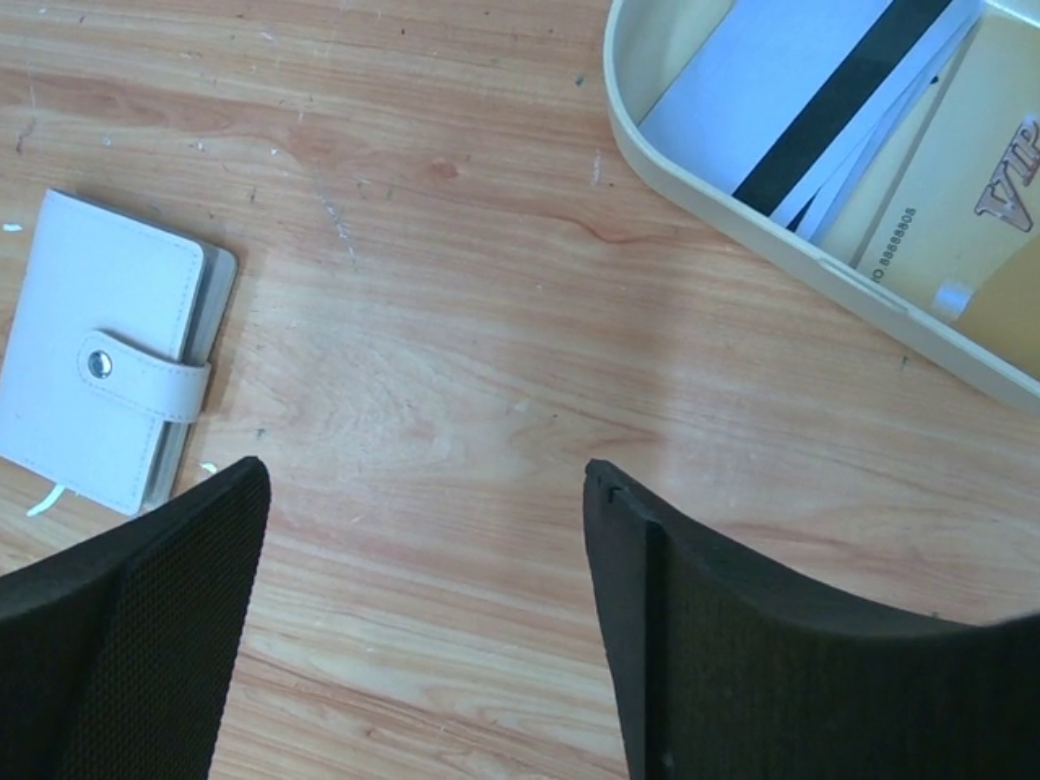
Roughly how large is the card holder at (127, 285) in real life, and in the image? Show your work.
Real size ~ 10.4 cm
Edges: (75, 491), (142, 223)
Size in pixels = sqrt((142 - 75)**2 + (491 - 223)**2) = 276 px
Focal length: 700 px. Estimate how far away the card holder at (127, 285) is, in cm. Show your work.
Depth = focal length * real size / size in pixels = 700 * 10.4 / 276 = 26.4 cm
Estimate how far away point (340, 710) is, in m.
0.264
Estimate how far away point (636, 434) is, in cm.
23.4
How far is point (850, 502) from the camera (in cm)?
22.2
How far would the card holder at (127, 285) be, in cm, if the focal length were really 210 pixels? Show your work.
Depth = focal length * real size / size in pixels = 210 * 10.4 / 276 = 7.9 cm
